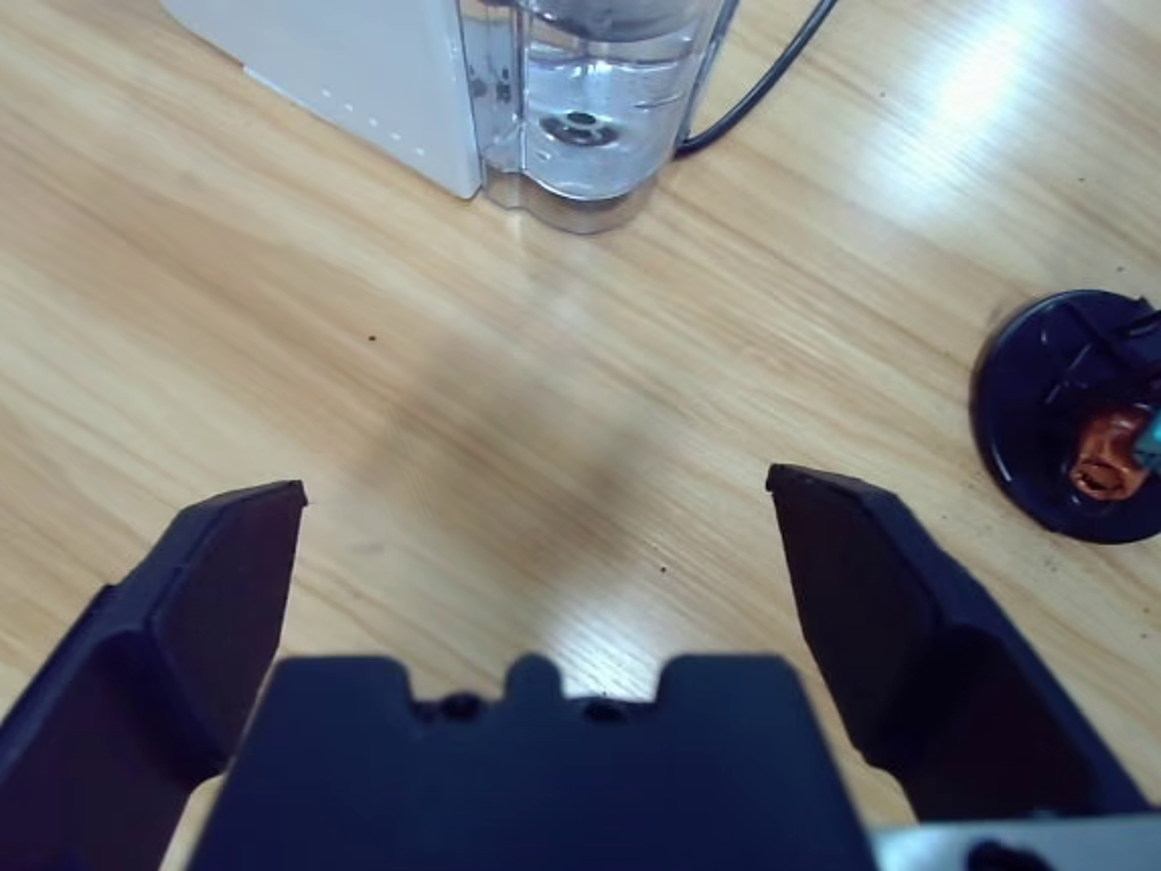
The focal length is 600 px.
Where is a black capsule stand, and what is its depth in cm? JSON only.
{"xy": [1072, 416], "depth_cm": 24.4}
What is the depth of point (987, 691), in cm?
6.9
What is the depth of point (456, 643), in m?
0.25
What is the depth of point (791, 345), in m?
0.26
